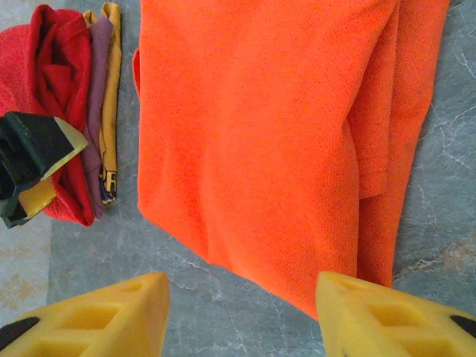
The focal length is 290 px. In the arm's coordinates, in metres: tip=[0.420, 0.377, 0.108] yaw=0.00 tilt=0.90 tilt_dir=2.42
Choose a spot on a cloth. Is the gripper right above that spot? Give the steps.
Cloth: at (283, 109)
Going straight down, the gripper lands at: (308, 264)
Gap right in the image ~ -0.006 m
Gap up in the image ~ 0.068 m
Image right, in the arm's axes = (cos(yaw), sin(yaw)) = (cos(0.00), sin(0.00)) = (1.000, 0.000)
Image up, in the arm's axes = (-sin(yaw), cos(yaw)) = (0.000, 1.000)
Move = gap right * image right + gap up * image up = -0.006 * (1.000, 0.000) + 0.068 * (0.000, 1.000) = (-0.006, 0.068) m
Target = tip + move = (0.420, 0.377) + (-0.006, 0.068) = (0.414, 0.445) m
Distance to move = sqrt((-0.006)**2 + 0.068**2) = 0.068 m
Lined up (within 0.02 m)? 0.068 >= 0.02, so no
